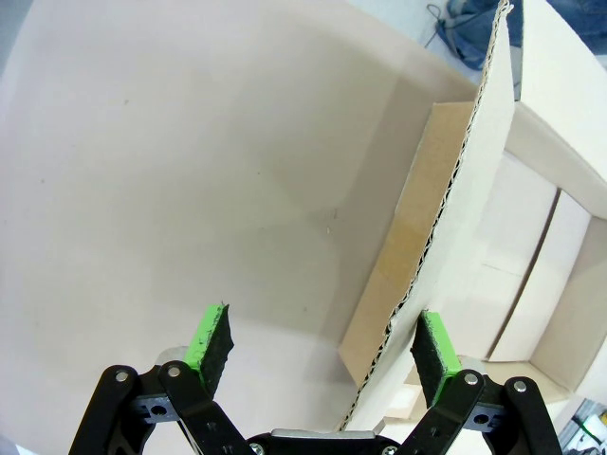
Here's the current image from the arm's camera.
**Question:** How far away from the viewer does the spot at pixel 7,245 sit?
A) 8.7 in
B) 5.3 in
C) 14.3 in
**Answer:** A

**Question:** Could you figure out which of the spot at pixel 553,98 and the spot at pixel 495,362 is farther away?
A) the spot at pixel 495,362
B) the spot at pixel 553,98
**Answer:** A

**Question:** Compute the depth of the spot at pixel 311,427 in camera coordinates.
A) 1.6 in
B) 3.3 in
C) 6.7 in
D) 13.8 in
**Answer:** D

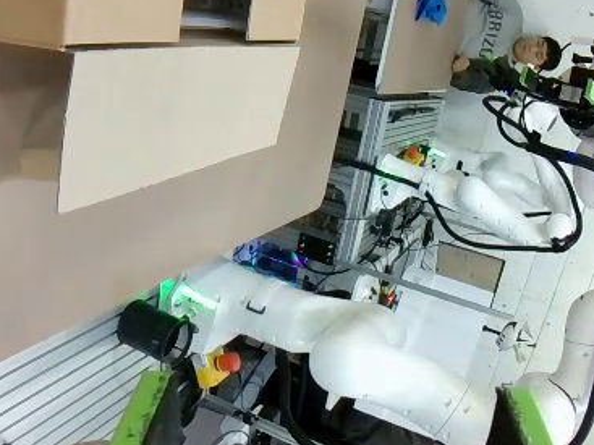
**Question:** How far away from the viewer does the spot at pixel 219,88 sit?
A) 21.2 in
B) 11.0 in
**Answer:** A

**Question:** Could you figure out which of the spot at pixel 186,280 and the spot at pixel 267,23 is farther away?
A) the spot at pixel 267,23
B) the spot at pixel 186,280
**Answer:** B

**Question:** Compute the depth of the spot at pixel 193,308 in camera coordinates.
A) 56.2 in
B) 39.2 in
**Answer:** B

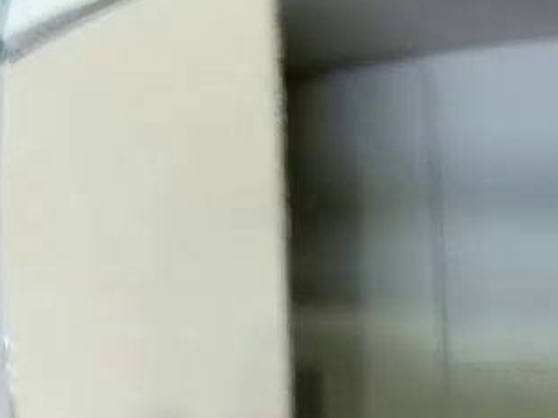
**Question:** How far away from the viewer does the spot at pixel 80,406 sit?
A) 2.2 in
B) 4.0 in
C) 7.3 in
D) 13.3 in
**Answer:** C

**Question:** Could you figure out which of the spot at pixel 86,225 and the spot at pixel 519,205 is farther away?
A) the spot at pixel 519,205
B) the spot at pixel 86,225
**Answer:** A

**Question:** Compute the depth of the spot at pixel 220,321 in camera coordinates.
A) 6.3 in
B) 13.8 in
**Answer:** A

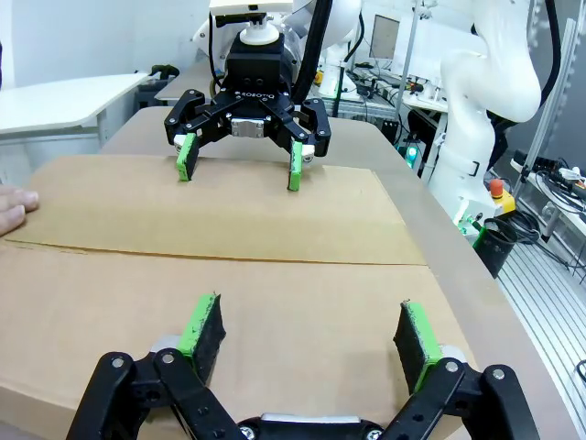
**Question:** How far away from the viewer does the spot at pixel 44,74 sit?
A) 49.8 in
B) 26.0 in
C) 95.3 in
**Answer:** A

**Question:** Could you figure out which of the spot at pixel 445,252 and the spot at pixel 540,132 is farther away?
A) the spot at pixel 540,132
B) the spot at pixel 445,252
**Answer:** A

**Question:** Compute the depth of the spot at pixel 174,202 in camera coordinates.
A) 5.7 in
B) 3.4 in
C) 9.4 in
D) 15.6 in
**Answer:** C

